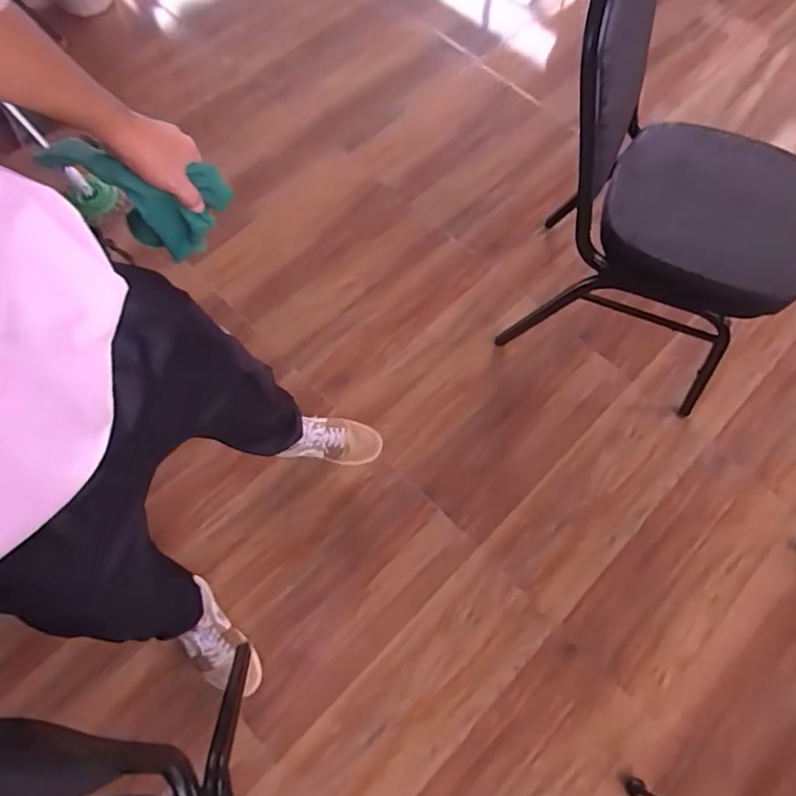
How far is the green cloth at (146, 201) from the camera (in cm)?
68.6
